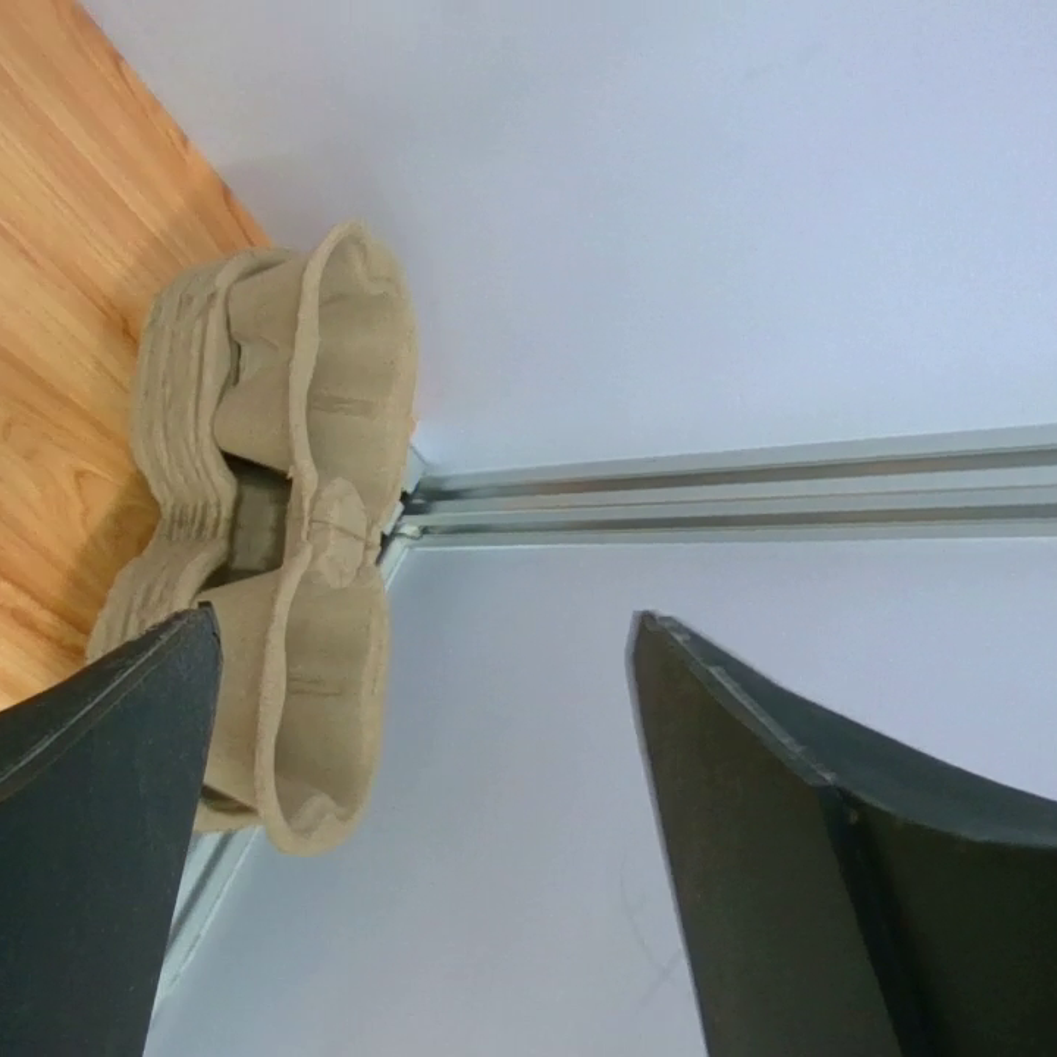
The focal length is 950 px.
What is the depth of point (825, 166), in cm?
30.0
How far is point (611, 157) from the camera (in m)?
0.332
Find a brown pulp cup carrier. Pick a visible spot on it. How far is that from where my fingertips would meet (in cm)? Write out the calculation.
Where the fingertips would meet: at (425, 634), depth ≈ 14.9 cm
Brown pulp cup carrier: at (275, 369), depth ≈ 34.2 cm
Forward = object depth - fingertip depth = 34.2 - 14.9 = 19.3 cm
Right of the fingertips ≈ -5.5 cm
Down from the fingertips ≈ -7.3 cm
Total distance = sqrt(forward^2 + right^2 + down^2) = sqrt(19.3^2 + (-5.5)^2 + (-7.3)^2) = 21.4 cm
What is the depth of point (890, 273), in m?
0.320
